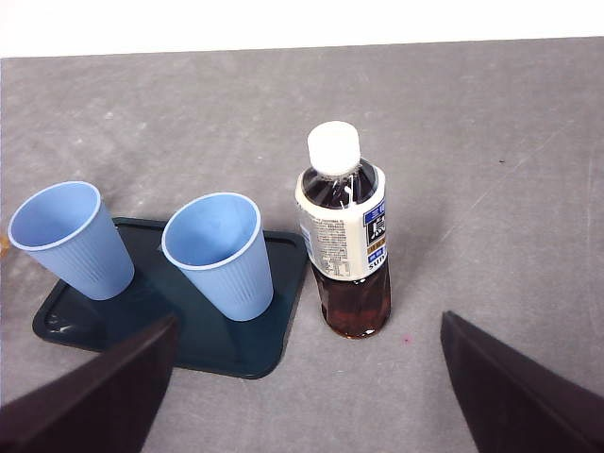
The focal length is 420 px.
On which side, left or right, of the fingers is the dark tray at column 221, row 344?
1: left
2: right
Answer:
1
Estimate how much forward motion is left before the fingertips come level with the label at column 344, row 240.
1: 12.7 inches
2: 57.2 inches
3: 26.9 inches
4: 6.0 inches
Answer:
4
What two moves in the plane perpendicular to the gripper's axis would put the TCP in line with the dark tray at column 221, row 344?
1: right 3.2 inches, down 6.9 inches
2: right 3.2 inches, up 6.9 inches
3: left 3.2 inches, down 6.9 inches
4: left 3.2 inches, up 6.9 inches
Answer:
3
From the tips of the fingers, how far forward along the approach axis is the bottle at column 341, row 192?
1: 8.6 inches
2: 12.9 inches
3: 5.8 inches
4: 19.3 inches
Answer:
3
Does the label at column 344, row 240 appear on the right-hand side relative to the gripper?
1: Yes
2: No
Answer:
1
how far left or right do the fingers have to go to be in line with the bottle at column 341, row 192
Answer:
right 0.7 inches
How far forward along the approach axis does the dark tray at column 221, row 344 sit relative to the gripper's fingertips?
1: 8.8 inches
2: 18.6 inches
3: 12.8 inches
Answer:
1
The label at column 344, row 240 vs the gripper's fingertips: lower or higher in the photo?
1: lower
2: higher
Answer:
2
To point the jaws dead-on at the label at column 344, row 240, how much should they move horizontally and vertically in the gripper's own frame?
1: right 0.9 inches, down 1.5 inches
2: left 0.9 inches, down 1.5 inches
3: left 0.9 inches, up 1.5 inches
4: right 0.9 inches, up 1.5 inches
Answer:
1
